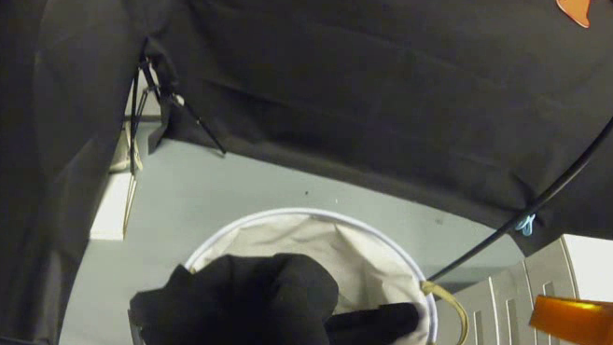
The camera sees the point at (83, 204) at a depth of 79.5 cm.
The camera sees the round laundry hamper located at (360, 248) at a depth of 46.7 cm.
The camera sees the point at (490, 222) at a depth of 124.2 cm.
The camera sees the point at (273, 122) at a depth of 107.7 cm.
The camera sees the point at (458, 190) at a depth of 114.1 cm.
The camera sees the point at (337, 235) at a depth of 48.3 cm.
